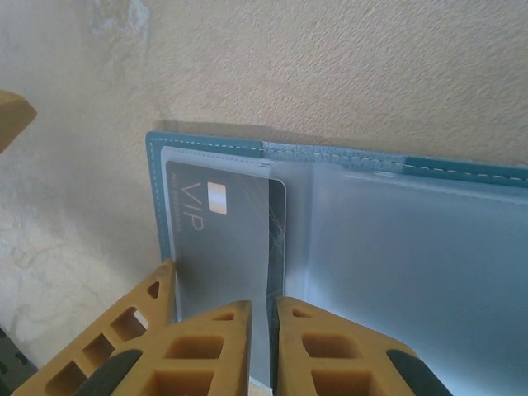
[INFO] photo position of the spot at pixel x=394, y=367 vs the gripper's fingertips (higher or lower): lower
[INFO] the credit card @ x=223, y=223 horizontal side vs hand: left
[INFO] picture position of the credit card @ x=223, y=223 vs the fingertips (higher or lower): higher
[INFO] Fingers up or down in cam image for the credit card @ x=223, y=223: up
